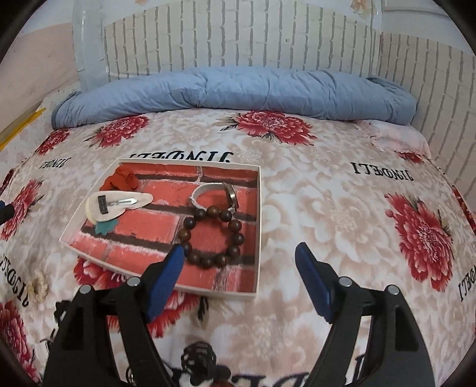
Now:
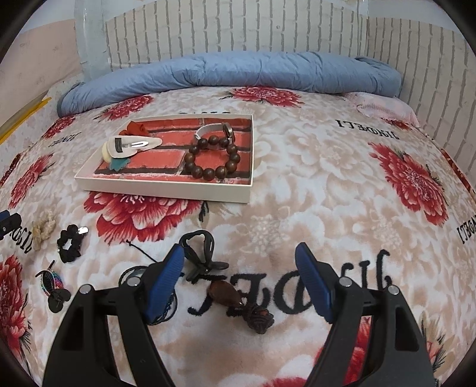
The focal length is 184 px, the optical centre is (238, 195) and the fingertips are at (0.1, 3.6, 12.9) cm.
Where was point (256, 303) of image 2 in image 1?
out of view
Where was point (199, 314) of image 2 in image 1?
out of view
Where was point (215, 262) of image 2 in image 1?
[217, 366]
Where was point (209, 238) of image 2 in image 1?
[209, 353]
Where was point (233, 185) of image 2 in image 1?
[234, 293]
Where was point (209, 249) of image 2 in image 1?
[211, 364]
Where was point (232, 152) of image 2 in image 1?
[236, 231]
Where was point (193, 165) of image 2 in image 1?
[189, 249]
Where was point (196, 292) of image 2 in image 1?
out of view
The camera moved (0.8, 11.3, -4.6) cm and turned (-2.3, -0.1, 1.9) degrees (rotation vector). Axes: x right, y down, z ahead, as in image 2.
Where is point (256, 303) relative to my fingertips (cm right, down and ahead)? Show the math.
In image 1: out of view, so can't triangulate
Depth by eye: about 15.3 cm
Right of the camera: about 1.7 cm
Down from the camera: about 10.4 cm
From the fingertips = (right, down, depth) - fingertips = (1.7, 10.4, 15.3) - (0.1, 3.6, 12.9) = (1.6, 6.8, 2.4) cm
If I closed now, would that point be between the fingertips? no
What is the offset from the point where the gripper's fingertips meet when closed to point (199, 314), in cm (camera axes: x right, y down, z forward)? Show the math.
In image 1: out of view, so can't triangulate
Depth by eye: about 15.1 cm
Right of the camera: about -3.9 cm
Down from the camera: about 11.8 cm
From the fingertips = (right, down, depth) - fingertips = (-3.9, 11.8, 15.1) - (0.1, 3.6, 12.9) = (-4.0, 8.2, 2.2) cm
If I closed now, would that point be between the fingertips? no
